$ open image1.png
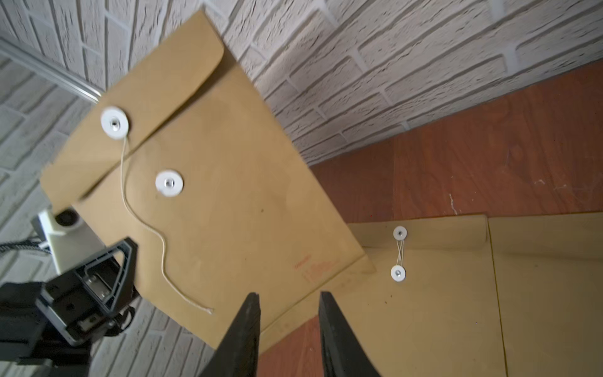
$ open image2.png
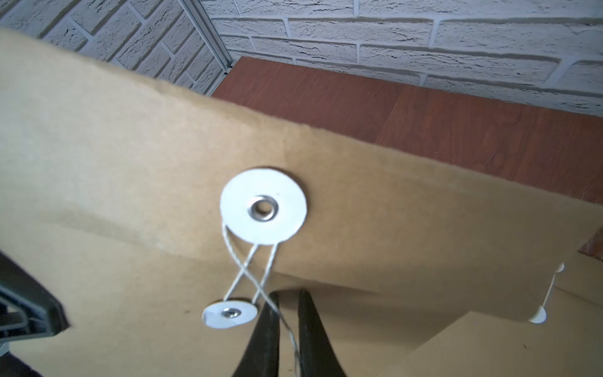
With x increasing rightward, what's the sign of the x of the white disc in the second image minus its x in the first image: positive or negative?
positive

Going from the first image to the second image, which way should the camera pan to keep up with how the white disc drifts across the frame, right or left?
right

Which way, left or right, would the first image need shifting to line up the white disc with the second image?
right

